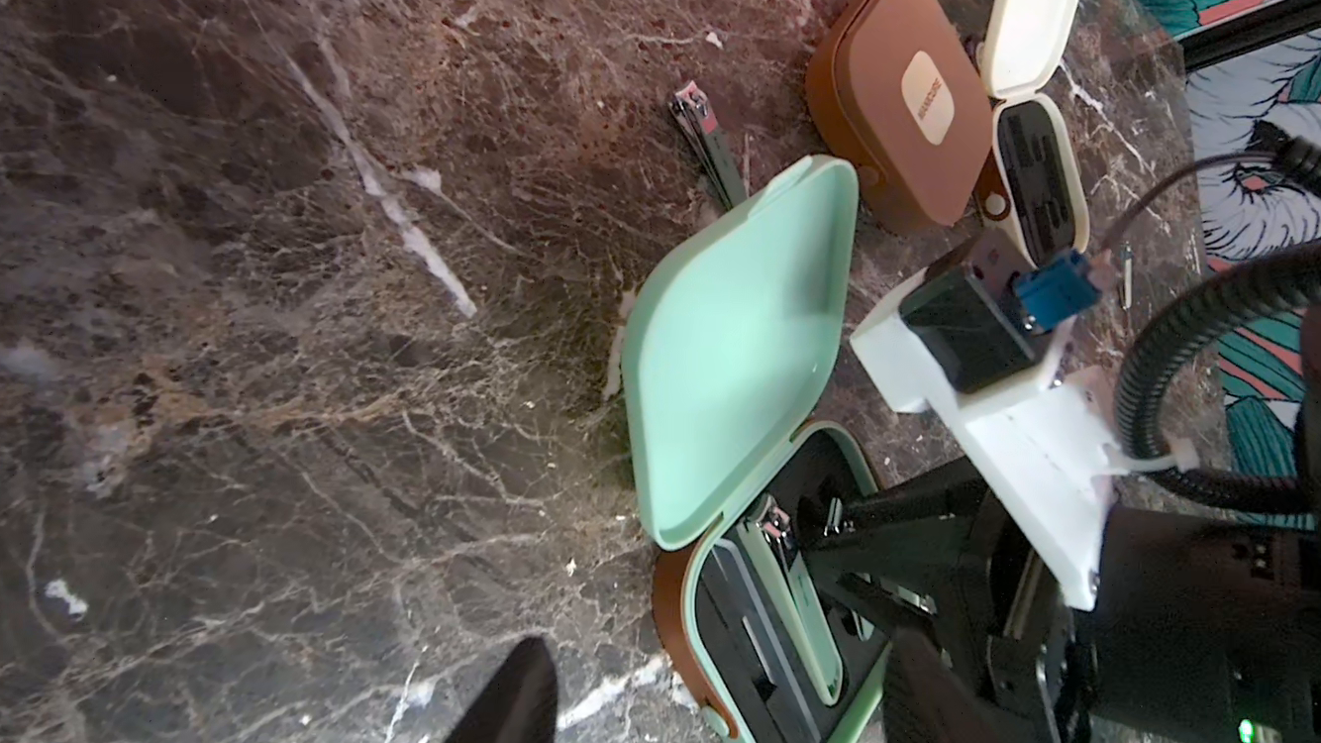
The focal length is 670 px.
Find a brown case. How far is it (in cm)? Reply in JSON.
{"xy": [893, 87], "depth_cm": 32.8}
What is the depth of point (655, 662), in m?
0.233
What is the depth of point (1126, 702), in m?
0.180
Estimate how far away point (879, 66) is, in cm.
32.2
